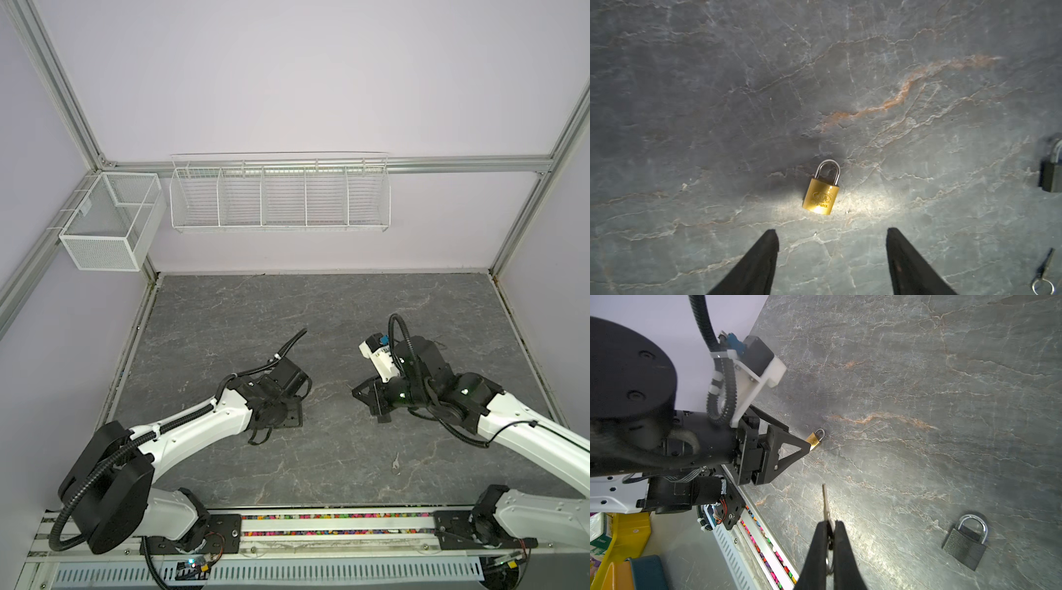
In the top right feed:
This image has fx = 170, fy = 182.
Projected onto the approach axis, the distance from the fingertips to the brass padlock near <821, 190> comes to 1.7 in.
